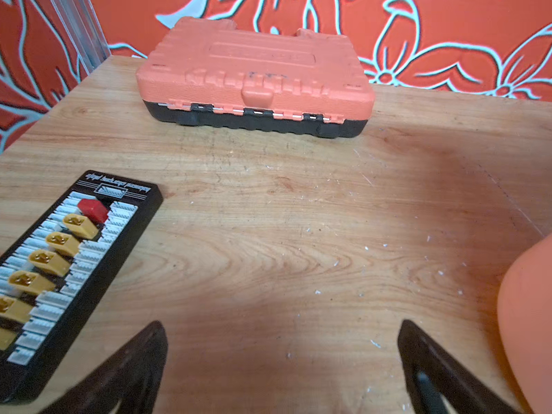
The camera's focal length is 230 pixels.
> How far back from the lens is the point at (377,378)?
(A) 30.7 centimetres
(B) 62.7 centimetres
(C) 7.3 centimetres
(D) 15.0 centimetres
D
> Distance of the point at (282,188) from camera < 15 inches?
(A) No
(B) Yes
B
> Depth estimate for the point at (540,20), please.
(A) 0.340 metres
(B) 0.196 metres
A
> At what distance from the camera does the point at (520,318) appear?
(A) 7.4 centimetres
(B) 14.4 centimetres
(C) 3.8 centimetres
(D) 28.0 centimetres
B
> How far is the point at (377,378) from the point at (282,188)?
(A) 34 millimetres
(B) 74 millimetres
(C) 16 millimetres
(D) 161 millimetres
D
